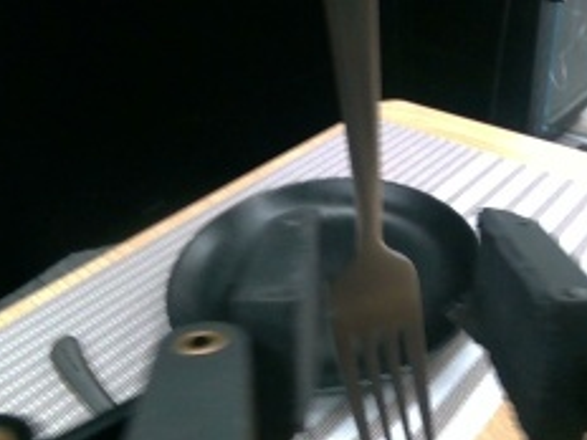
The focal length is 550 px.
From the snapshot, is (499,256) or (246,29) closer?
(499,256)

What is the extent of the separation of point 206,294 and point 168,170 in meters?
0.955

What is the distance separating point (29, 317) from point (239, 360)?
1.292ft

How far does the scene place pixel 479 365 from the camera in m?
0.315

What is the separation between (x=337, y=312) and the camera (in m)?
0.129

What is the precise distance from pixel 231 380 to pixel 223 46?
4.192 ft

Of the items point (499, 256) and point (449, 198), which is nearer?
point (499, 256)

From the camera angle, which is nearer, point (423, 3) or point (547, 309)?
point (547, 309)

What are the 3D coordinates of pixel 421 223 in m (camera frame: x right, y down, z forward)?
(0.097, 0.003, 0.406)

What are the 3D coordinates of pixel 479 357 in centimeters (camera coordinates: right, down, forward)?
(11.2, 8.3, 31.9)

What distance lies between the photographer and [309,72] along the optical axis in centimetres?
145.9

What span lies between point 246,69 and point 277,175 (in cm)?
86.7

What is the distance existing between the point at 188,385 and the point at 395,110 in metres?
0.583

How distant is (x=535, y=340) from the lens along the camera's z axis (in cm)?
6.9

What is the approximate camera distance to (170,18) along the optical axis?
1.160m

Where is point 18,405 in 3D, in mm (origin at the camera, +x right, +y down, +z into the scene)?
(-164, 112, 348)

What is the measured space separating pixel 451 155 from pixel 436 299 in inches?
8.29

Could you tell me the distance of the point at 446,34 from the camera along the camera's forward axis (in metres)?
1.418

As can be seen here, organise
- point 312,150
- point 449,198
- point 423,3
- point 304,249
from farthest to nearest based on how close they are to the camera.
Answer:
point 423,3
point 312,150
point 449,198
point 304,249

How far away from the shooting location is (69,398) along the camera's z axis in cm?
34.7

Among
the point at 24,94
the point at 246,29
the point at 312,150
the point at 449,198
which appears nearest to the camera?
the point at 449,198

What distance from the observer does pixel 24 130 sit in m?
1.060

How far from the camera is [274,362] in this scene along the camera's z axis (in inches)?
2.96
